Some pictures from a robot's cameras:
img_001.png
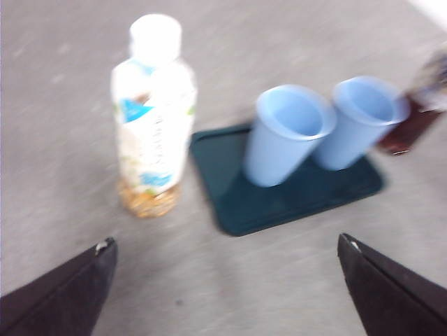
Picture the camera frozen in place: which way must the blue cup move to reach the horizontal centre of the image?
Left.
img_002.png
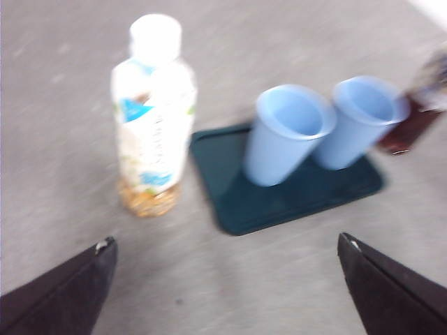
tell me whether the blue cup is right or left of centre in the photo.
Right.
